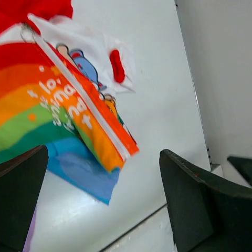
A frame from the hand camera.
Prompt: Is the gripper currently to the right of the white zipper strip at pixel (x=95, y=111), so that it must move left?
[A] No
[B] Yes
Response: [B] Yes

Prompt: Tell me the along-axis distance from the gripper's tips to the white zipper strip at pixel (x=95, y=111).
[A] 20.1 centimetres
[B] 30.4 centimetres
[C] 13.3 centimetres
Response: [A] 20.1 centimetres

